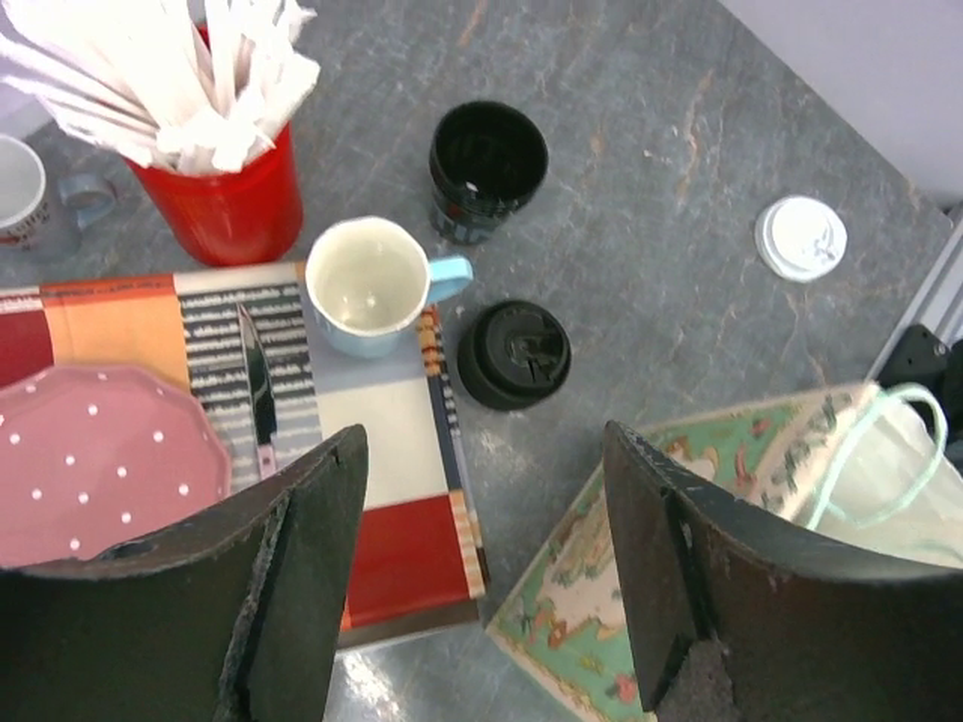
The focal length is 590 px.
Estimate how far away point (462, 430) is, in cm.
50.4
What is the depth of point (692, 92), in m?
0.64
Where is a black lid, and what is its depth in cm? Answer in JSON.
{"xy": [513, 352], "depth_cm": 47.3}
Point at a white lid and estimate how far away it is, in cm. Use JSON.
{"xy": [801, 233], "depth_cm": 60.3}
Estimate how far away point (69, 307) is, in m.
0.44
